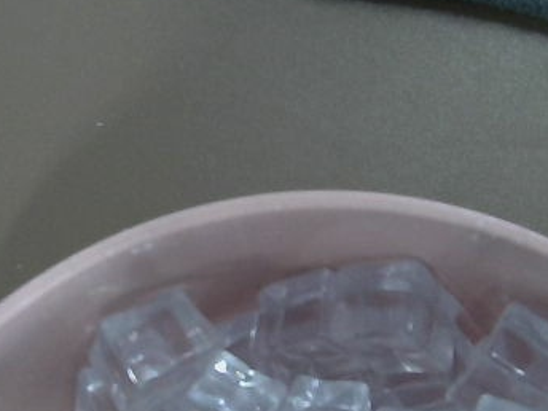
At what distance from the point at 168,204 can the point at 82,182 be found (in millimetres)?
29

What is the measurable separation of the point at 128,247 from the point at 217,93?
11.8 centimetres

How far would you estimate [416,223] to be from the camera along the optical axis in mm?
147

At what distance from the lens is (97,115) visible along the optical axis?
0.802 ft

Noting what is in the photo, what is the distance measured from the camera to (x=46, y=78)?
9.67 inches

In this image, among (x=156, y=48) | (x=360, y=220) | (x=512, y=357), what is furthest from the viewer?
(x=156, y=48)

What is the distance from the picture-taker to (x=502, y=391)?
169 millimetres

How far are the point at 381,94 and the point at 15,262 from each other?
133 millimetres

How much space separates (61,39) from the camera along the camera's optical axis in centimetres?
24.8

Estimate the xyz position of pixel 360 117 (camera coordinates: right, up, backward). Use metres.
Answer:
(0.029, 0.029, -0.249)

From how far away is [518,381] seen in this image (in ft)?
0.549

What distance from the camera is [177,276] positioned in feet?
0.530

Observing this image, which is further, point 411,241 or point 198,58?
point 198,58

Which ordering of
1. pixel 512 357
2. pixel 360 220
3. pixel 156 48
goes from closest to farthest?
pixel 360 220
pixel 512 357
pixel 156 48

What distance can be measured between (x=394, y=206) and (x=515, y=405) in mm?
59

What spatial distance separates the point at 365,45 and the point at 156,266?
0.133 metres

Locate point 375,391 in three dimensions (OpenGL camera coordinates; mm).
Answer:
(25, -45, -179)

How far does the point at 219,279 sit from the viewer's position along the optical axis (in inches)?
6.64

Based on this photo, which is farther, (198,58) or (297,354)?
(198,58)

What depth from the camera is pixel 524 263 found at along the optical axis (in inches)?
5.89

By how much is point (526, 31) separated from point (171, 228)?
0.555 ft

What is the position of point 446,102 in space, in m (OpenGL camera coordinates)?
(0.057, 0.034, -0.251)
